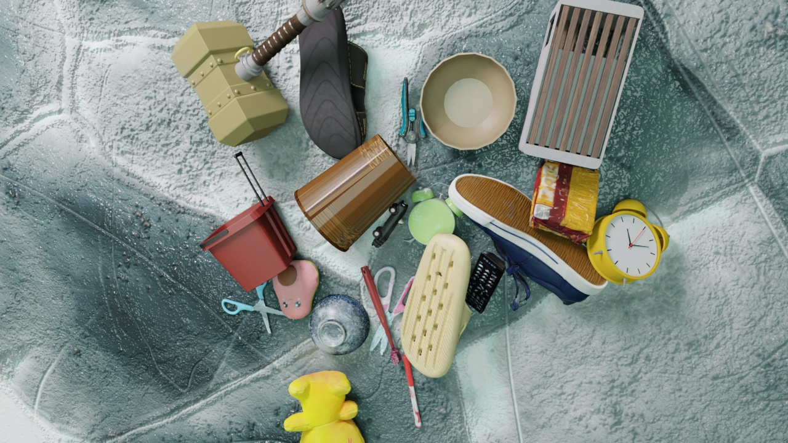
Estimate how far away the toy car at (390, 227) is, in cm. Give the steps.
Opposite edges: (404, 201), (373, 245)
True span parallel to the image plane ≈ 9.5 cm
Apparent span = √((404 - 373)² + (245 - 201)²) = 54 px
Focal length ≈ 560 px
Distance from the camera = focal length · true span / apparent span = 560 · 9.5 / 54 = 98.5 cm
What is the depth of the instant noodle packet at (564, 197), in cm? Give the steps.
Opposite edges: (571, 165), (557, 235)
True span parallel to the image plane ≈ 11.3 cm
Apparent span = √((571 - 557)² + (235 - 165)²) = 71 px
Distance from the camera = focal length · true span / apparent span = 560 · 11.3 / 71 = 89.1 cm
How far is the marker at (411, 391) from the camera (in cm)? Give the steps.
Opposite edges: (405, 354), (419, 428)
True span parallel to the image plane ≈ 13.8 cm
Apparent span = √((419 - 405)² + (428 - 354)²) = 75 px
Distance from the camera = focal length · true span / apparent span = 560 · 13.8 / 75 = 103.0 cm
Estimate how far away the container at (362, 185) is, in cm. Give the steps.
Opposite edges: (314, 228), (397, 155)
True span parallel to the image plane ≈ 18.3 cm
Apparent span = √((397 - 314)² + (228 - 155)²) = 111 px
Distance from the camera = focal length · true span / apparent span = 560 · 18.3 / 111 = 92.3 cm
